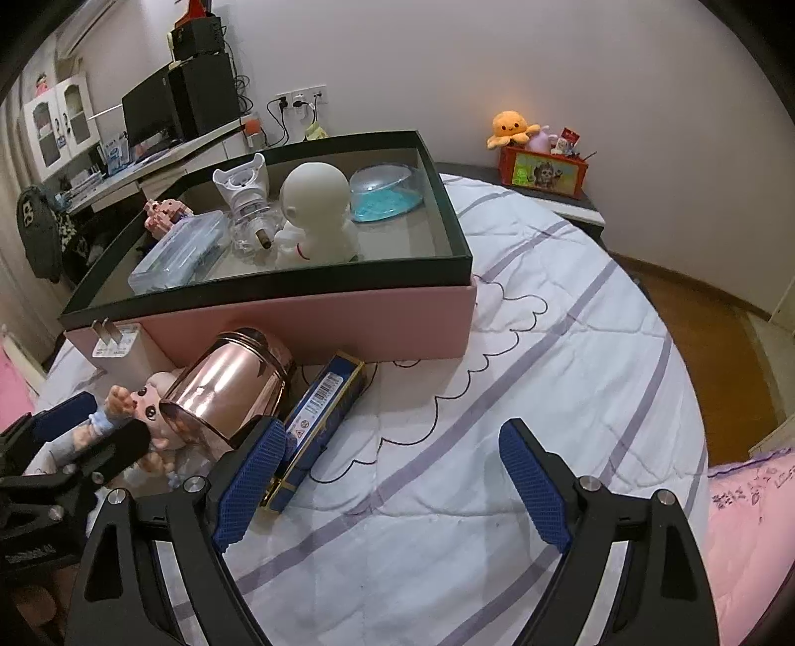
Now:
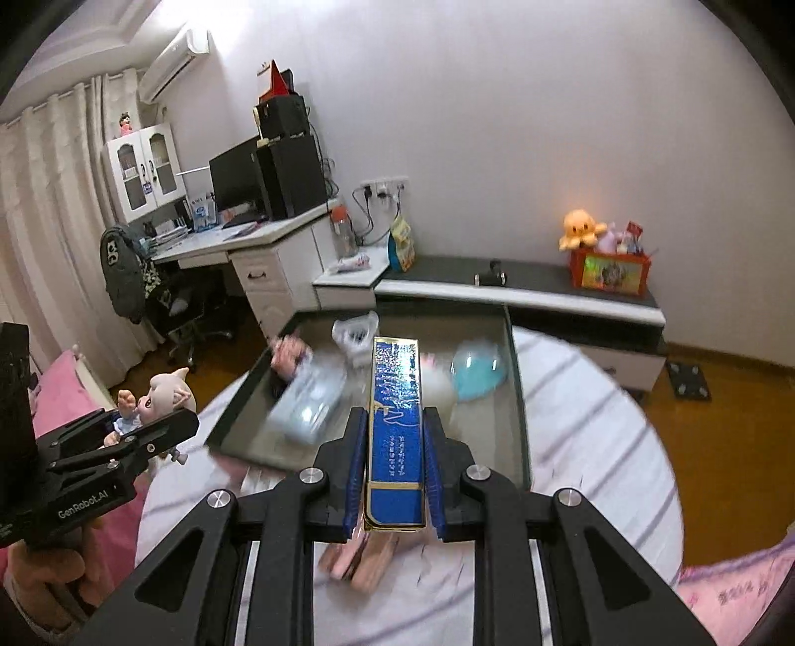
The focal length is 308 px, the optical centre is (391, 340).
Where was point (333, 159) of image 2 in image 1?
[248, 76]
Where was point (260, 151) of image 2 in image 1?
[172, 74]
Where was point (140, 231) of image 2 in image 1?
[55, 187]
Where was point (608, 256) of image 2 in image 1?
[541, 155]
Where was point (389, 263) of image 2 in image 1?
hidden
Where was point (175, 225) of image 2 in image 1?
[89, 173]
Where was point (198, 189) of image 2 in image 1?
[112, 131]
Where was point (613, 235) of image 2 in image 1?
[546, 135]
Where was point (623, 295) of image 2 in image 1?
[557, 195]
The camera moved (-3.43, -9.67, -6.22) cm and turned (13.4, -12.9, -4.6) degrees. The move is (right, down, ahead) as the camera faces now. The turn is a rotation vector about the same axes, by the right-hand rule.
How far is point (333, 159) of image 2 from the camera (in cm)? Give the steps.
Match in image 1: (248, 76)
Lens distortion: too large to triangulate
Depth ≈ 130.7 cm
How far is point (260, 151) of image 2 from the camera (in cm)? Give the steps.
Match in image 1: (172, 74)
Lens distortion: too large to triangulate
Depth ≈ 104.0 cm
